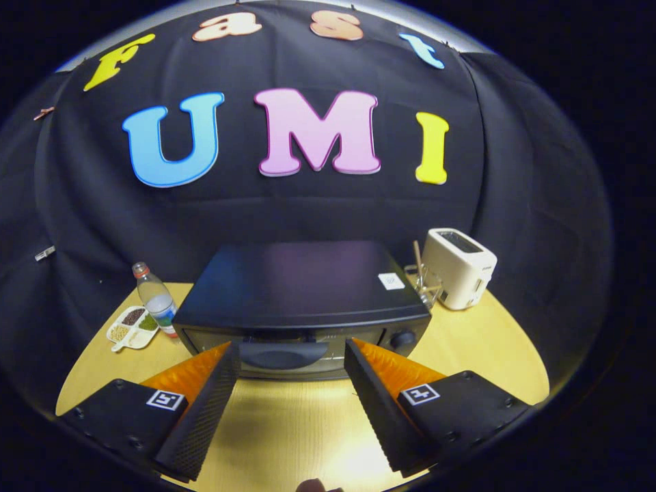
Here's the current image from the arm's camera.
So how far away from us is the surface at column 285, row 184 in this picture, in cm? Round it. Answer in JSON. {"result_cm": 62}
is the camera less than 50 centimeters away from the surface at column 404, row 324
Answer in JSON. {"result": true}
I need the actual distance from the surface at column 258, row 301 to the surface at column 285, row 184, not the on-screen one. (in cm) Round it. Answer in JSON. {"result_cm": 47}
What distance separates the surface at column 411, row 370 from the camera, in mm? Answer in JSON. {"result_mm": 96}
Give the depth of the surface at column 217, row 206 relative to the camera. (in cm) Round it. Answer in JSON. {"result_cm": 60}
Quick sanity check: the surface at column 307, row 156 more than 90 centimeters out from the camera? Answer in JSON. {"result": false}
